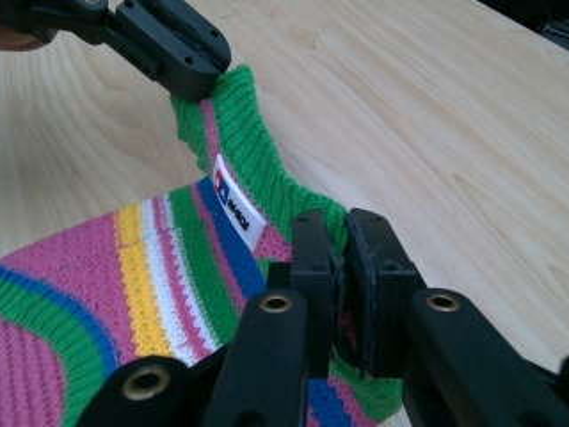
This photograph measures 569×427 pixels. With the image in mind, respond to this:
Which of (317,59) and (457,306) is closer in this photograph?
(457,306)

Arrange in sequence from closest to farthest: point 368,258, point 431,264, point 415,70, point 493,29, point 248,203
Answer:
point 368,258 → point 248,203 → point 431,264 → point 415,70 → point 493,29

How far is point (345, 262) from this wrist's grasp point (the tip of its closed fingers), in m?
0.02

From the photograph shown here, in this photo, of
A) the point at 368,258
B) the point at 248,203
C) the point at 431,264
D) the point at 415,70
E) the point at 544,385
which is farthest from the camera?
the point at 415,70

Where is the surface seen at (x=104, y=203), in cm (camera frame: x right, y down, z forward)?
(-11.1, -0.6, 24.4)

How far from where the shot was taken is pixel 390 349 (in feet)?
0.25

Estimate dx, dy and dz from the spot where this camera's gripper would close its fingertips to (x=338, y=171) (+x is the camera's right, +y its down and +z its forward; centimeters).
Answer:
(2.1, -3.4, 13.9)

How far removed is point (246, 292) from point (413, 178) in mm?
128

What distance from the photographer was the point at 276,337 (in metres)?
0.06

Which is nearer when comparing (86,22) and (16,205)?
(86,22)

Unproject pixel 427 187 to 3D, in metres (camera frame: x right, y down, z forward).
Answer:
(0.090, -0.016, 0.238)

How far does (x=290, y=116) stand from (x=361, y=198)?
0.09 m

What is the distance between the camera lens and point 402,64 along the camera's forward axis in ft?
1.04

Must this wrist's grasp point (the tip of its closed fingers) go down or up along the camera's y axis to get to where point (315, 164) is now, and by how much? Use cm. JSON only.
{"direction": "up", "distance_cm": 3.9}

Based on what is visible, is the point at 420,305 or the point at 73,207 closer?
the point at 420,305

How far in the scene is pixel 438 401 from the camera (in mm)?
65

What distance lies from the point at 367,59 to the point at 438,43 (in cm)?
7.0

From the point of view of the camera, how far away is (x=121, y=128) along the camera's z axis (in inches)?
11.21

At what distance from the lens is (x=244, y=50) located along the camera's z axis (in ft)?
1.11

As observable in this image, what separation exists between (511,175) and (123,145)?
26.1cm

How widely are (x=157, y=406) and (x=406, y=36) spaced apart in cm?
36.9

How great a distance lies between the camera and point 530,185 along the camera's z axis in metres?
0.23

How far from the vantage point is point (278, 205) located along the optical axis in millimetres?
124

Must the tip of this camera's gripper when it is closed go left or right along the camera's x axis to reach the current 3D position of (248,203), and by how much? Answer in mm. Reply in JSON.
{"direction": "left", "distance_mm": 27}

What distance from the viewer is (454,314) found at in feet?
0.21

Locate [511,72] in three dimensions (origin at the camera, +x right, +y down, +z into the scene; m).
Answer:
(0.186, -0.116, 0.305)

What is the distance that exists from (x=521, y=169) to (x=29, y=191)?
1.043 feet
